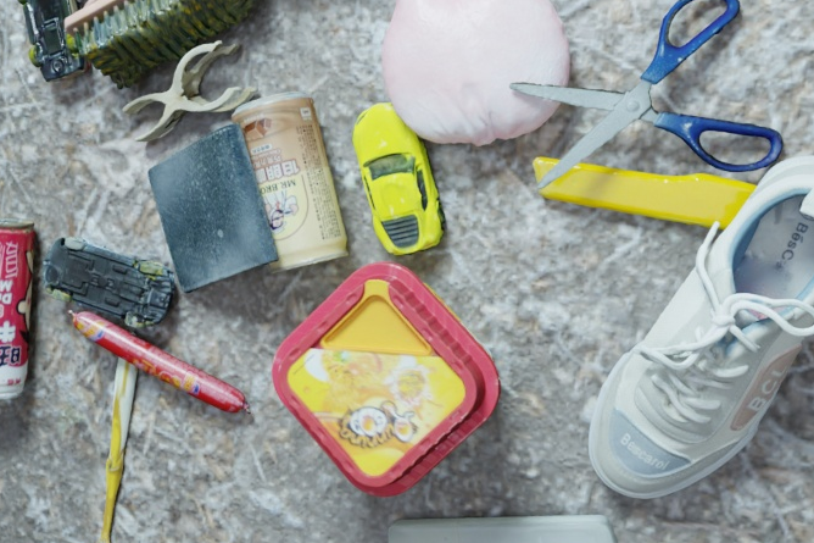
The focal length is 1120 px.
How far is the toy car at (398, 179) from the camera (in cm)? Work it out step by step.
Edges: (377, 103), (416, 252)
True span ≈ 10.4 cm
Span in pixels = √((416 - 377)² + (252 - 103)²) = 154 px
Distance from the camera = focal length × true span / span in pixels = 1120 × 10.4 / 154 = 75.6 cm
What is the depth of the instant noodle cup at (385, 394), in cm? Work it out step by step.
Edges: (320, 305), (451, 451)
True span ≈ 12.5 cm
Span in pixels = √((451 - 320)² + (451 - 305)²) = 196 px
Distance from the camera = focal length × true span / span in pixels = 1120 × 12.5 / 196 = 71.4 cm
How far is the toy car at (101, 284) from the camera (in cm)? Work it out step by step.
Edges: (44, 261), (170, 304)
True span ≈ 9.8 cm
Span in pixels = √((170 - 44)² + (304 - 261)²) = 133 px
Distance from the camera = focal length × true span / span in pixels = 1120 × 9.8 / 133 = 82.5 cm
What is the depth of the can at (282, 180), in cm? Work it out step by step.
Edges: (267, 95), (315, 263)
True span ≈ 12.0 cm
Span in pixels = √((315 - 267)² + (263 - 95)²) = 175 px
Distance from the camera = focal length × true span / span in pixels = 1120 × 12.0 / 175 = 76.8 cm
